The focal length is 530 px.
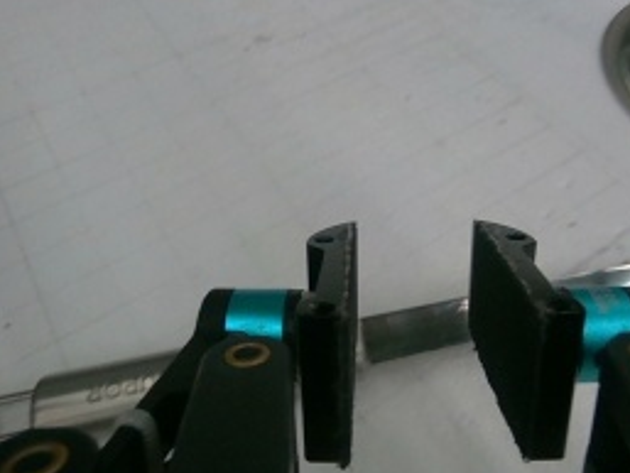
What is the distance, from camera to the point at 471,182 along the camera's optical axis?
21.6 cm

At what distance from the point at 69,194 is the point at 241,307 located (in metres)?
0.17

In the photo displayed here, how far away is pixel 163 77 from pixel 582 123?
7.76 inches

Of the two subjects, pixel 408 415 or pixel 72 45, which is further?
pixel 72 45

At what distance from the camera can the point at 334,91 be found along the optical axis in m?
0.25

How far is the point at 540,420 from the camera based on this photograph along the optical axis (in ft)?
0.24

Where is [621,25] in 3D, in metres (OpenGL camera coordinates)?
(0.160, 0.110, -0.265)

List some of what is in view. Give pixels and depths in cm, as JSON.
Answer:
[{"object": "spatula", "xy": [417, 327], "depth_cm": 17.1}]

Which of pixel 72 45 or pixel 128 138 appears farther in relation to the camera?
pixel 72 45

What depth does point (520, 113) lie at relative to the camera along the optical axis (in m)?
0.24

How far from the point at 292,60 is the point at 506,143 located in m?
0.11

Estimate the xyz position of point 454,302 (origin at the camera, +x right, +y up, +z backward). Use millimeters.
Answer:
(48, -23, -179)

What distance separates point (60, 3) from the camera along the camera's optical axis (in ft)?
0.99

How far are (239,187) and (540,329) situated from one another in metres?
0.17

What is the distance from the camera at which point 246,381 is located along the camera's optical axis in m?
0.07

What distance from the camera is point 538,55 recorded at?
0.26 meters

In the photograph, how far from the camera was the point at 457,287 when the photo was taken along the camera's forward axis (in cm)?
18.9

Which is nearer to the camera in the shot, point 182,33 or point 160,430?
point 160,430
